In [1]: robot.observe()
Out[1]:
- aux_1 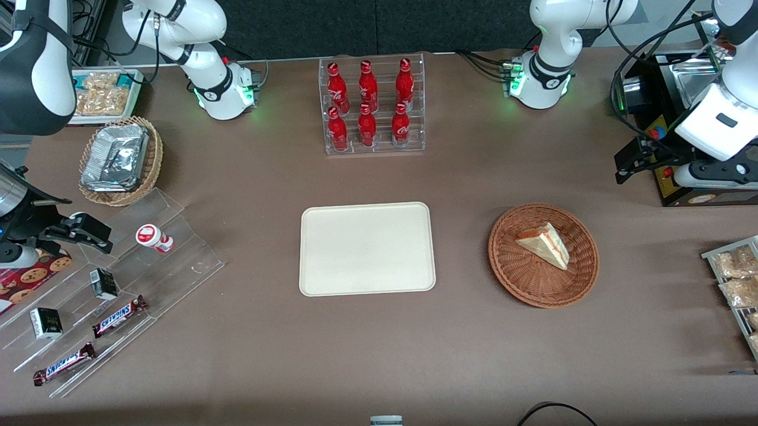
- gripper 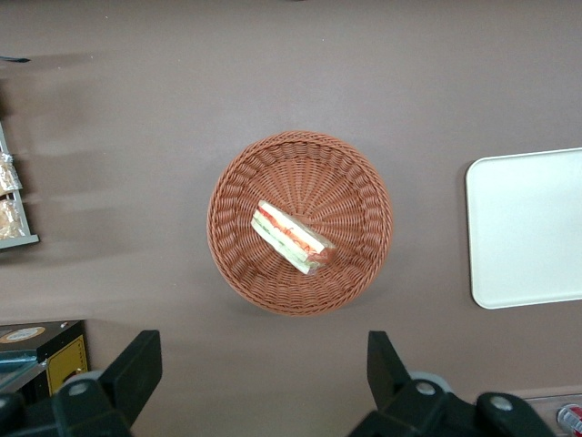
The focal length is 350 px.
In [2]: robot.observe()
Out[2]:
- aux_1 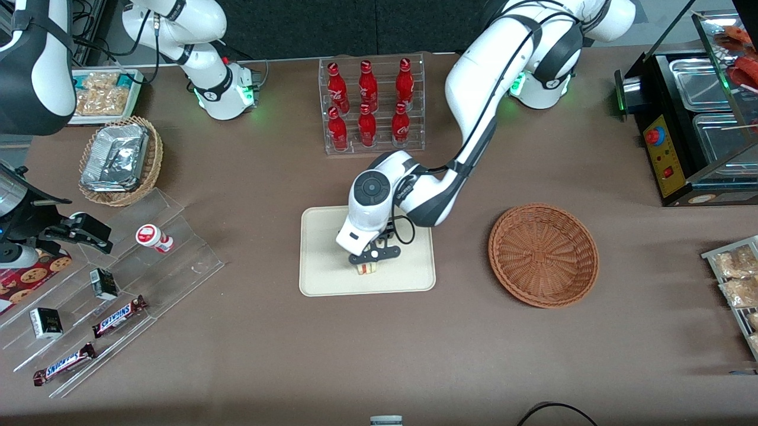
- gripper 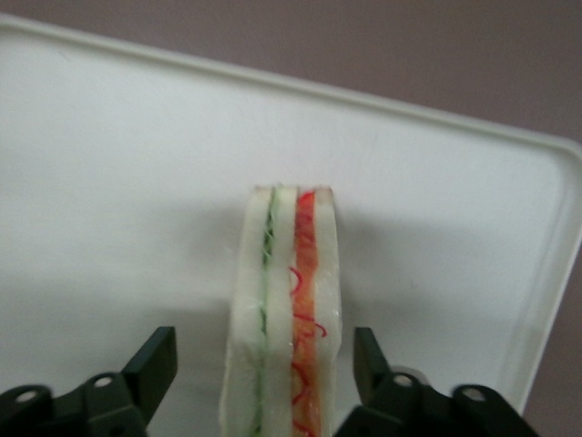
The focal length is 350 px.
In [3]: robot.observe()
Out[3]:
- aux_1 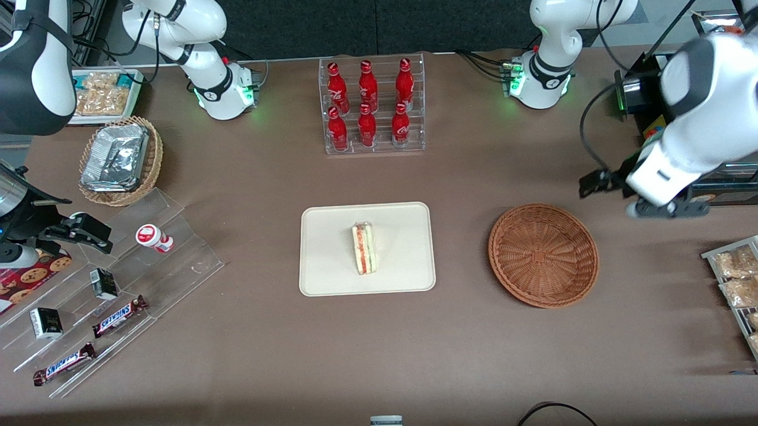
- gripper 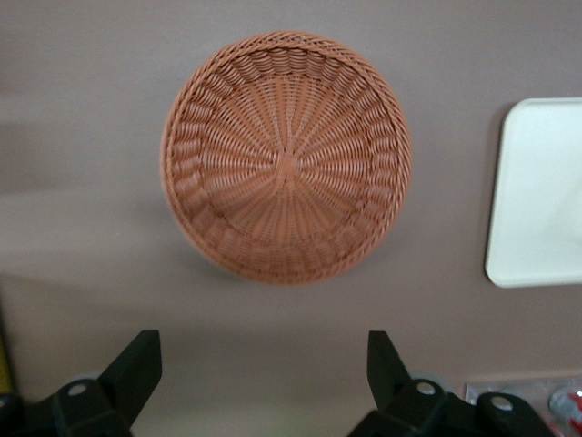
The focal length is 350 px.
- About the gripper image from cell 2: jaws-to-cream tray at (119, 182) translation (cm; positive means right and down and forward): (-8.7, -6.8, +5.0)
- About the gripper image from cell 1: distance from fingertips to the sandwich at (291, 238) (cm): 35.0
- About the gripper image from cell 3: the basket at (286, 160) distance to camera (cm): 45.3
